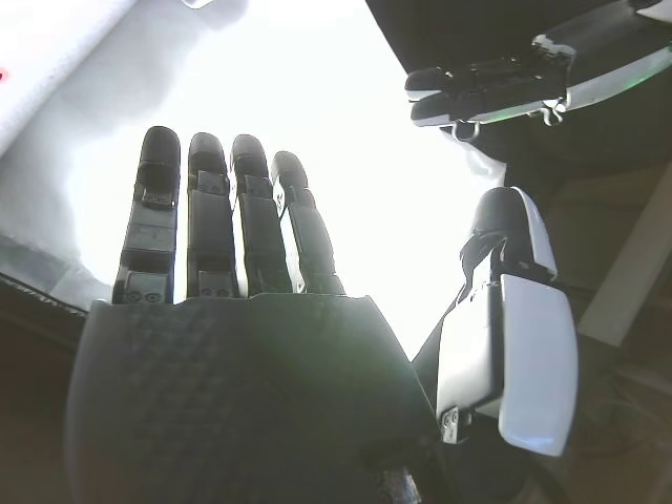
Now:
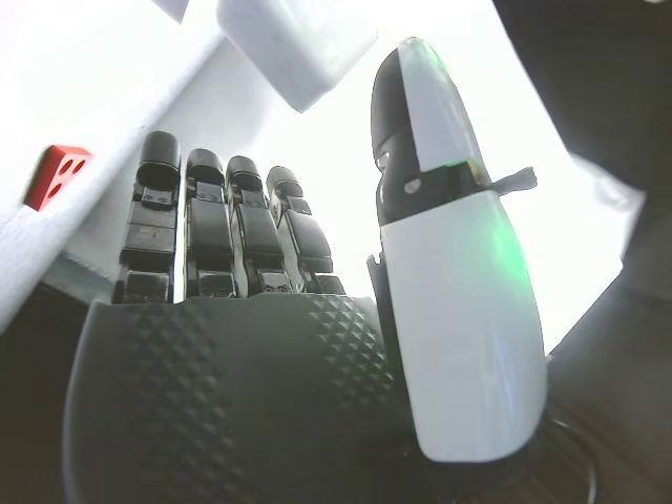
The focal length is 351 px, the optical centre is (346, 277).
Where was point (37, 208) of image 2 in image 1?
out of view
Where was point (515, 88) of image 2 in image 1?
[392, 72]
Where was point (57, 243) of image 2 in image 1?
out of view
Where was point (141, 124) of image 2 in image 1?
[50, 74]
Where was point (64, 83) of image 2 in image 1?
out of view
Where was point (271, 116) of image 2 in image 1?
[179, 82]
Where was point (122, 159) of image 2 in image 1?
[30, 105]
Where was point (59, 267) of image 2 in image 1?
out of view
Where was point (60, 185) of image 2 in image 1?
out of view
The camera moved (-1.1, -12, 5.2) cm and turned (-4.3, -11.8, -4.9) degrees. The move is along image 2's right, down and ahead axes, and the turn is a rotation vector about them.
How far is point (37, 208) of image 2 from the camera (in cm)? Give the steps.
Match in image 1: out of view, so can't triangulate
Depth by eye ≈ 22.7 cm
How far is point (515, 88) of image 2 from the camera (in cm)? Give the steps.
Match in image 1: (392, 72)
Lens distortion: small
Without the rotation = (392, 72) rotated by (4.3, 11.8, 4.9) degrees = (494, 30)
Parallax in y = 30 - 88 = -58 px
Pixels from centre = 30 - 277 = -247 px
Depth = (focal length * move down - pixels from centre * move ahead) / parallax = (351 * (-12) - (-247) * 5.2) / (-58) = (-4212 - (-1284.4)) / (-58) = -2927.6 / (-58) = 50.5 cm
